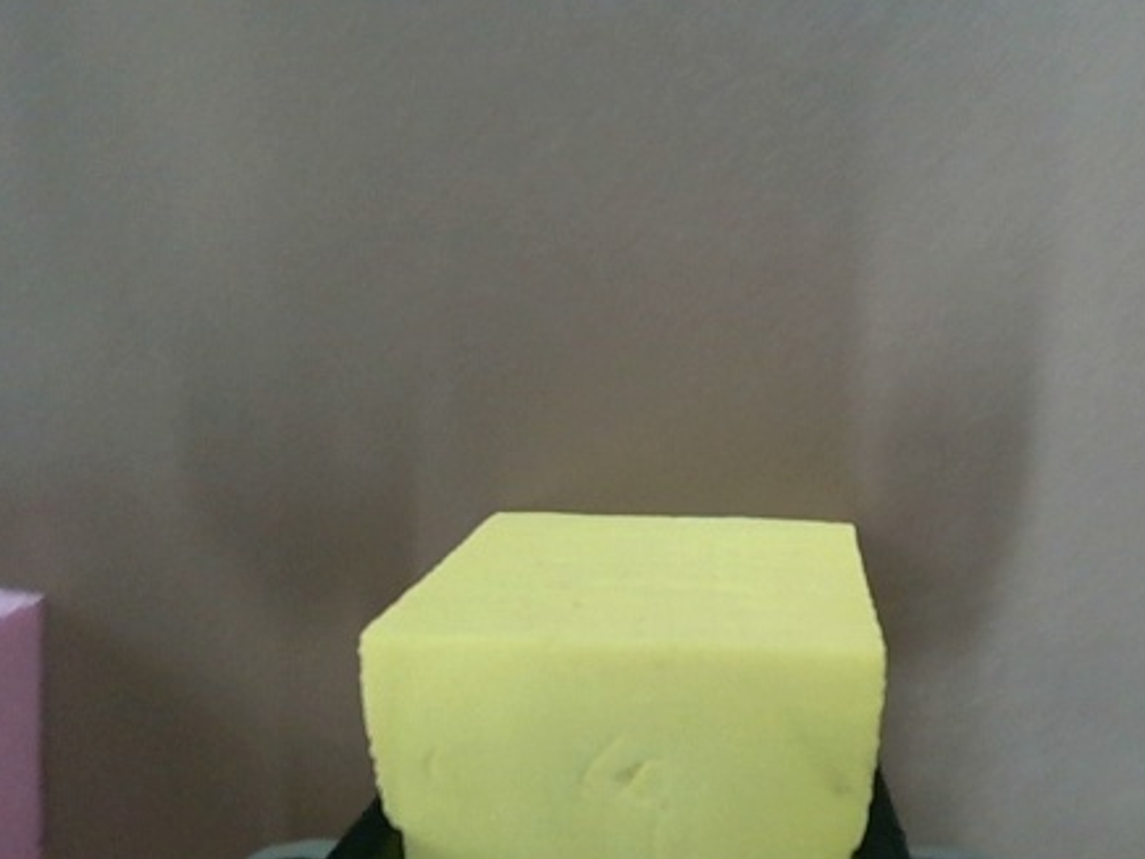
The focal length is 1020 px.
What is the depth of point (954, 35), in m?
0.161
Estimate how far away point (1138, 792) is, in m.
0.177
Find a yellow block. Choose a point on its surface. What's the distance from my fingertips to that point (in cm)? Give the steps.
Where the fingertips would meet: at (642, 827), depth ≈ 16.4 cm
Yellow block: at (626, 707), depth ≈ 11.9 cm
Ahead = object depth − fingertip depth = 11.9 − 16.4 = -4.5 cm
Right of the fingertips ≈ 0.1 cm
Down from the fingertips ≈ -3.1 cm
Distance = √(ahead² + right² + down²) = √((-4.5)² + 0.1² + (-3.1)²) = 5.5 cm
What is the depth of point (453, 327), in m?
0.174
